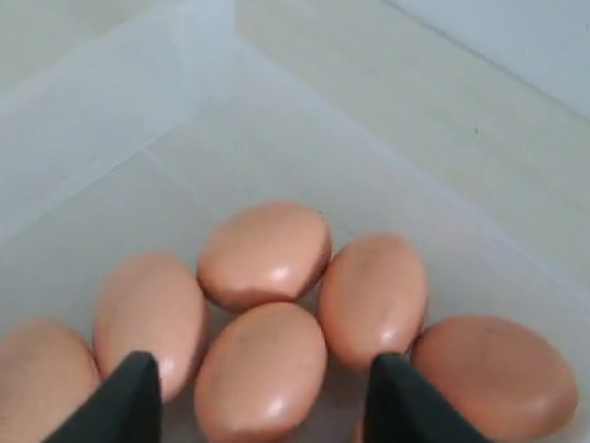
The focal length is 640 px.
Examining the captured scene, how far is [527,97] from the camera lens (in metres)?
0.380

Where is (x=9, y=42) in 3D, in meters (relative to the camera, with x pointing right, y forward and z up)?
(-0.166, 0.372, 0.104)

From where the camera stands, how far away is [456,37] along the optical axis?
0.394 metres

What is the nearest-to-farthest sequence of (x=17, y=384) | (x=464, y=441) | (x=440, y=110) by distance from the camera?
(x=464, y=441), (x=17, y=384), (x=440, y=110)

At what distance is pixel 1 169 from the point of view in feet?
0.892

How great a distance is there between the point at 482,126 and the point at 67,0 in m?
0.262

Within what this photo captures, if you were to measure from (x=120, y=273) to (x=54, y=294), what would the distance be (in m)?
0.053

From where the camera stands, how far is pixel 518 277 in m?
0.307

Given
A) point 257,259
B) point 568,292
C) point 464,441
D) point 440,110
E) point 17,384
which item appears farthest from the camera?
point 440,110

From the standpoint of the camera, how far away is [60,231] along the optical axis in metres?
0.294

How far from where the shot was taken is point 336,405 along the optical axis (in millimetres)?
258

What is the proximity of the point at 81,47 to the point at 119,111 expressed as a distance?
0.098 metres

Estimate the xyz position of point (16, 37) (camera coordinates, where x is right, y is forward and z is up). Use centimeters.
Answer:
(-16.3, 37.5, 10.8)

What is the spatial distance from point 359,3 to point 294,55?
0.068 metres

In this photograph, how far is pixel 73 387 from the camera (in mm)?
213

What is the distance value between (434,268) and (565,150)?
0.116m

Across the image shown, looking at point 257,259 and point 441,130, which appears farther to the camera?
point 441,130

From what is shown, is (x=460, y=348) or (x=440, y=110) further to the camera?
(x=440, y=110)

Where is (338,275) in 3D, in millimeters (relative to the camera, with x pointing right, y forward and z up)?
(17, 253, -21)

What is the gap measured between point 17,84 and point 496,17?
26.8 centimetres

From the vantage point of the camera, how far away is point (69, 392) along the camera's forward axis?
211 millimetres

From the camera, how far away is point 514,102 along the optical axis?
37.6cm
